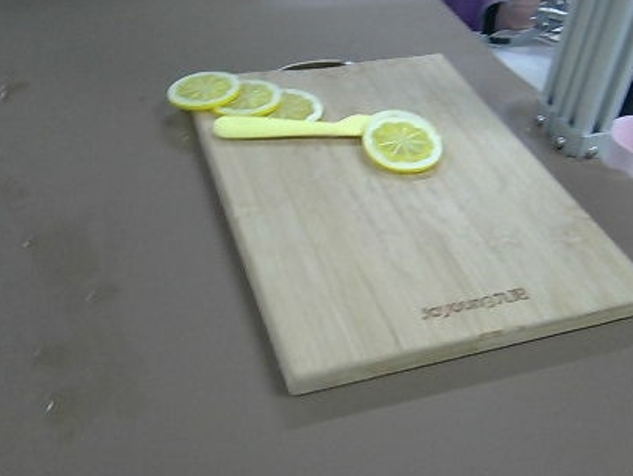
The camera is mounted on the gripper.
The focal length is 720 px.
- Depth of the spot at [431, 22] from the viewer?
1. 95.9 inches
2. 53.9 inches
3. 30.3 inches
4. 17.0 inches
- 3
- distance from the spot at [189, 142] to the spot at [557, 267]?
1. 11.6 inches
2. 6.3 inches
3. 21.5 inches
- 1
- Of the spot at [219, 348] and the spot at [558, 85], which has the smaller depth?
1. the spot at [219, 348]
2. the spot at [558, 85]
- 1
